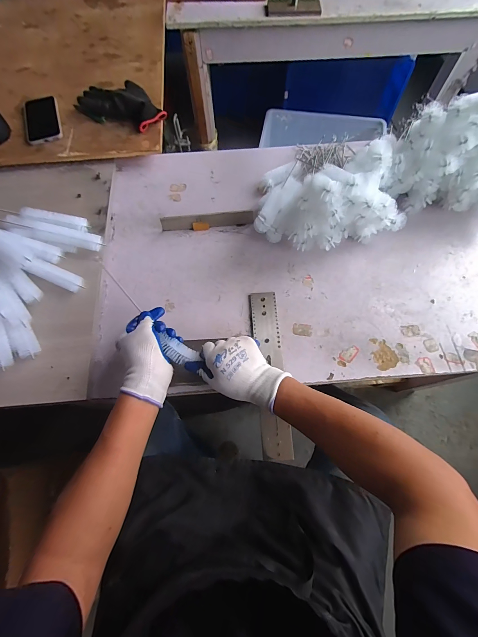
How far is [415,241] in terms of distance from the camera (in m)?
0.605

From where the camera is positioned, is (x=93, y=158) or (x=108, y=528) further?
(x=93, y=158)

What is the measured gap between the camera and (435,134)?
51.1 cm

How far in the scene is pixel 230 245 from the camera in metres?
0.612

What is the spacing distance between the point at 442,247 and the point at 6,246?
87.0 cm

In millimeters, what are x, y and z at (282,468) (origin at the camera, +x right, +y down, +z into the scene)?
(87, 297, 560)

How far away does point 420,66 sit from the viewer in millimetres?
1318

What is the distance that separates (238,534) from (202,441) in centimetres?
60.9

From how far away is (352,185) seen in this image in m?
0.444

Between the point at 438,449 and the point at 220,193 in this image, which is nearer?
the point at 220,193

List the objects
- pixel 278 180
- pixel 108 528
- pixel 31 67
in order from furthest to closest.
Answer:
pixel 31 67
pixel 278 180
pixel 108 528

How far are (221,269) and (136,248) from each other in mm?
196

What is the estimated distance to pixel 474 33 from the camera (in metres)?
1.053

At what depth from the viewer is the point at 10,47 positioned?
2.774 feet

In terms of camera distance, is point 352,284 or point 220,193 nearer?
point 352,284

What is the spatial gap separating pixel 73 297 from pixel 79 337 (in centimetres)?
8.3

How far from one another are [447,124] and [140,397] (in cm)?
68.2

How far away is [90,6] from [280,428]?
55.29 inches

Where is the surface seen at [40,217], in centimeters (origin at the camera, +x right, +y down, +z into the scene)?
(-40.4, -20.6, 57.5)

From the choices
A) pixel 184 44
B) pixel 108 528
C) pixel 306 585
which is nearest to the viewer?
pixel 108 528

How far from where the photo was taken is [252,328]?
54.0cm

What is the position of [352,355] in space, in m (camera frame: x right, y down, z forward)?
(0.208, 0.069, 0.520)

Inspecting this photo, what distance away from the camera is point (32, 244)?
0.542m
